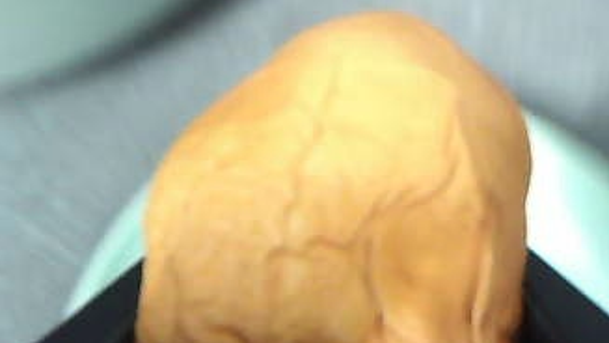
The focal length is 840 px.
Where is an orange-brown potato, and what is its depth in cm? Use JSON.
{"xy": [332, 302], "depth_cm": 8.5}
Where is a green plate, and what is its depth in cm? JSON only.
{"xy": [596, 228], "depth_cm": 26.1}
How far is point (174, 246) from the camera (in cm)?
9.1
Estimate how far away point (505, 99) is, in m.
0.110
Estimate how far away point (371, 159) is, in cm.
9.1
